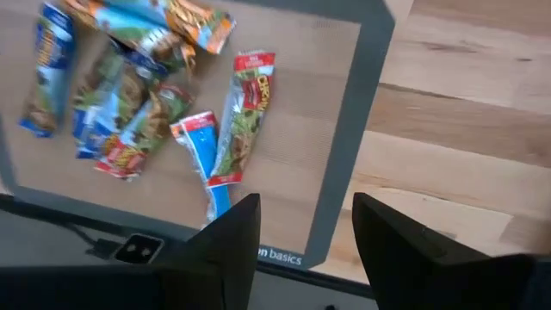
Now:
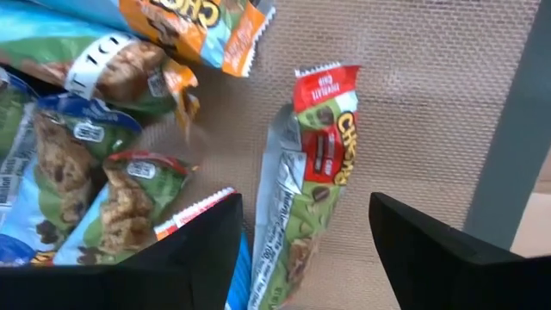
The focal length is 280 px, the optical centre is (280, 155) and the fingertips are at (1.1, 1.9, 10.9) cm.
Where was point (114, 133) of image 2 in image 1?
[154, 75]
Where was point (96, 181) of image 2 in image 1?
[145, 97]
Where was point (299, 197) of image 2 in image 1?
[239, 114]
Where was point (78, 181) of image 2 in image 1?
[137, 96]
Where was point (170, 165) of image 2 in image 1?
[180, 94]
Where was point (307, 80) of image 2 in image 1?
[243, 56]
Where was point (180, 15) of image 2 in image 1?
[189, 23]
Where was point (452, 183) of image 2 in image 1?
[322, 120]
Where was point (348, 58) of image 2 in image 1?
[271, 49]
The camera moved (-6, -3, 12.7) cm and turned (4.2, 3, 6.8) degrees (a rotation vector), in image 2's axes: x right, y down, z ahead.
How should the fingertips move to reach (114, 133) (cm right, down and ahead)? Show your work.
Match in image 1: (154, 75)
Lens distortion: small
With the camera's turn undone = (154, 75) rotated by (-4.2, -3, -6.8) degrees = (131, 111)
Disparity in y = 111 − 133 = -22 px
Pixels from centre = 111 − 155 = -44 px
Depth = (focal length × move down − pixels from centre × move ahead) ÷ disparity = (280 × (-3) − (-44) × 12.7) ÷ (-22) = (-840 − (-558.8)) ÷ (-22) = -281.2 ÷ (-22) = 12.8 cm
Right of the camera = (x − centre x) × depth ÷ focal length = (114 − 280) × 12.8 ÷ 280 = -7.6 cm
Down from the camera = (y − centre y) × depth ÷ focal length = (133 − 155) × 12.8 ÷ 280 = -1.0 cm
Offset = (right, down, depth) − fingertips = (-7.6, -1.0, 12.8) − (1.1, 1.9, 10.9) = (-8.7, -2.9, 1.9) cm
Is that point where the fingertips would close? no
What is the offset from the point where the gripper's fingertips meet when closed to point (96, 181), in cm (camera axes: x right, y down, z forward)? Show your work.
Match in image 1: (145, 97)
Lens distortion: small
With the camera's turn undone = (145, 97) rotated by (-4.2, -3, -6.8) degrees = (123, 134)
Disparity in y = 134 − 181 = -47 px
Pixels from centre = 134 − 155 = -21 px
Depth = (focal length × move down − pixels from centre × move ahead) ÷ disparity = (280 × (-3) − (-21) × 12.7) ÷ (-47) = (-840 − (-266.7)) ÷ (-47) = -573.3 ÷ (-47) = 12.2 cm
Right of the camera = (x − centre x) × depth ÷ focal length = (96 − 280) × 12.2 ÷ 280 = -8.0 cm
Down from the camera = (y − centre y) × depth ÷ focal length = (181 − 155) × 12.2 ÷ 280 = 1.1 cm
Offset = (right, down, depth) − fingertips = (-8.0, 1.1, 12.2) − (1.1, 1.9, 10.9) = (-9.1, -0.8, 1.3) cm
Is that point where the fingertips would close? no
